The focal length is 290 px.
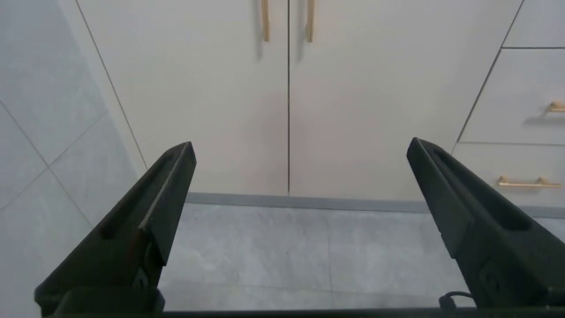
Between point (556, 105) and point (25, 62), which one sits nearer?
point (25, 62)

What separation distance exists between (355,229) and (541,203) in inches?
22.02

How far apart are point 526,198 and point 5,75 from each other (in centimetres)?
126.4

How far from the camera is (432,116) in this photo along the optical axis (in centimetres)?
65.6

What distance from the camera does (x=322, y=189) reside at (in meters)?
0.848

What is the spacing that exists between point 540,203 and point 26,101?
129.9 centimetres

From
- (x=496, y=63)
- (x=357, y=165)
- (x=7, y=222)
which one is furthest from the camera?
(x=357, y=165)

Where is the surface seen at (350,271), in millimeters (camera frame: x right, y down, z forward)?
(196, 311, 804)

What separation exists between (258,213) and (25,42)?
2.360ft

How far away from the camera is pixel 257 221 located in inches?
37.39

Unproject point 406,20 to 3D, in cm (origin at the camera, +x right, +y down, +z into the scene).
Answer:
(23.2, -26.2, 52.6)

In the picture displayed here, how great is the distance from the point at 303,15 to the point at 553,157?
74.6 centimetres

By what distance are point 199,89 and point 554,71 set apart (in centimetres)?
75.3

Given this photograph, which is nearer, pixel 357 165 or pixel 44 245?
pixel 44 245

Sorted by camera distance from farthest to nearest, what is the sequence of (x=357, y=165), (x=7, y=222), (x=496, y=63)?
(x=357, y=165) > (x=496, y=63) > (x=7, y=222)

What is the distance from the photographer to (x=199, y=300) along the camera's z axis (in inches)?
29.42

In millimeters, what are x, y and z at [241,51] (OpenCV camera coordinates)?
(-83, -226, 586)

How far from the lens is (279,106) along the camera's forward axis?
2.193 feet

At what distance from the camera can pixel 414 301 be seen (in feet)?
2.421

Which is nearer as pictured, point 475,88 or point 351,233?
point 475,88

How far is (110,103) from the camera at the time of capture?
2.252 ft

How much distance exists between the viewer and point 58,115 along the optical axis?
0.558 metres

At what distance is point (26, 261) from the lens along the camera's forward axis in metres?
0.503
